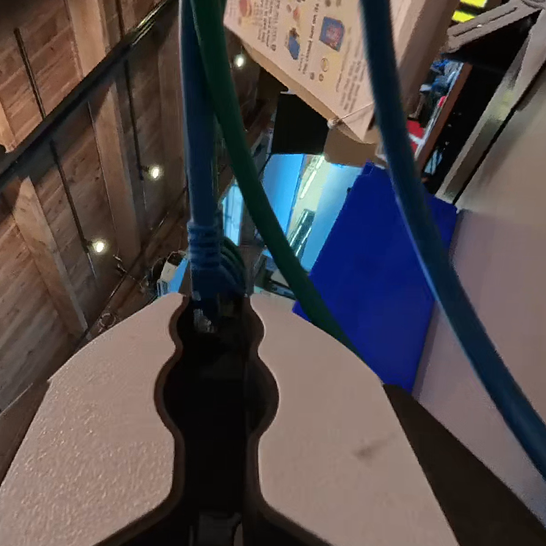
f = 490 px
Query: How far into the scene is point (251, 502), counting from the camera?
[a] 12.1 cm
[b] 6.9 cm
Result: b
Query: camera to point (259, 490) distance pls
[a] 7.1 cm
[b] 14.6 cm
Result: a
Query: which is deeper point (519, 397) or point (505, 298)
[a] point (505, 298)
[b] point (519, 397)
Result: a
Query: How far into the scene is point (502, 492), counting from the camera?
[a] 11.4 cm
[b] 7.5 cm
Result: b
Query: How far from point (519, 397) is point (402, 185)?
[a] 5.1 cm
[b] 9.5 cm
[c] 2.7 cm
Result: a
